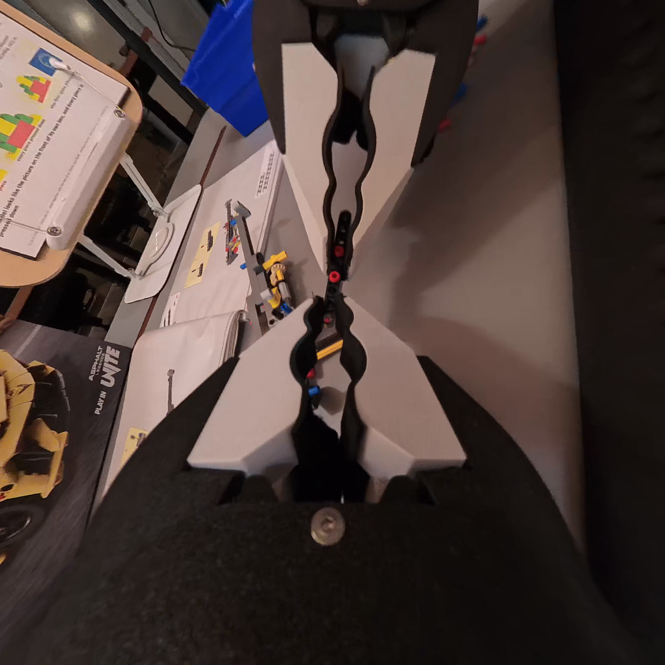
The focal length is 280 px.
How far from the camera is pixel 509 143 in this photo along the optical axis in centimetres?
17.7

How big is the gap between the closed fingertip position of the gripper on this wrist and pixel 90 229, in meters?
2.28

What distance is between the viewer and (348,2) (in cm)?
10.9

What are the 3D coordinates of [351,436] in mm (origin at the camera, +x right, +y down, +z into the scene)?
(5, 29, 78)

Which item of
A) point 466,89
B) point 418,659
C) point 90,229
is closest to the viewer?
point 418,659

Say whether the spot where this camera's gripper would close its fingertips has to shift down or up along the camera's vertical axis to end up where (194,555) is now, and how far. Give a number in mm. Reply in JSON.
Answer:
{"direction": "down", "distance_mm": 51}

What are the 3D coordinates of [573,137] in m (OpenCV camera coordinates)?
(0.124, -0.100, 0.144)

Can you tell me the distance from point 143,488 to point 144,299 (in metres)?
0.50

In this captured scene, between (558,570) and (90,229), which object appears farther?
(90,229)

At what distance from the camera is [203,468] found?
63 millimetres

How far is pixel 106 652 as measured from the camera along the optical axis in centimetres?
3.7

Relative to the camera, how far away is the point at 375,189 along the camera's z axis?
13.6 centimetres

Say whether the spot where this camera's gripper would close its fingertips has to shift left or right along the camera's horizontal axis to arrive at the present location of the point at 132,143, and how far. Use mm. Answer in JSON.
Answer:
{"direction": "left", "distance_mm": 2407}

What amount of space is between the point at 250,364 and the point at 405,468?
56mm

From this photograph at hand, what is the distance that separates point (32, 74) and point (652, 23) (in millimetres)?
601

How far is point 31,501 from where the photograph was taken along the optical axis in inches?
11.52

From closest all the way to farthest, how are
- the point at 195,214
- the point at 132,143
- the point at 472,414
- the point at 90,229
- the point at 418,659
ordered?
the point at 418,659 < the point at 472,414 < the point at 195,214 < the point at 90,229 < the point at 132,143

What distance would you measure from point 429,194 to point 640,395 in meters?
0.16

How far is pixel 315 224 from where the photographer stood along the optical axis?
0.484 ft

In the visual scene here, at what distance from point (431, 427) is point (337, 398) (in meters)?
0.12

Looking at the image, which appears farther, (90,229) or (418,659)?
(90,229)

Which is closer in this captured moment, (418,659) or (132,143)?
(418,659)

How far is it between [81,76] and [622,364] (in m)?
0.63

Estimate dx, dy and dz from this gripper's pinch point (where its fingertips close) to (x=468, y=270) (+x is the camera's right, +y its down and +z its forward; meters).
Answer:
(0.080, -0.022, 0.012)

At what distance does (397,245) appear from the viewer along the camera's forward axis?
202 mm

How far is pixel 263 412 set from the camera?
0.249 feet

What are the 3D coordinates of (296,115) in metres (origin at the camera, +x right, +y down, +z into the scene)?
(-0.016, -0.100, 0.128)
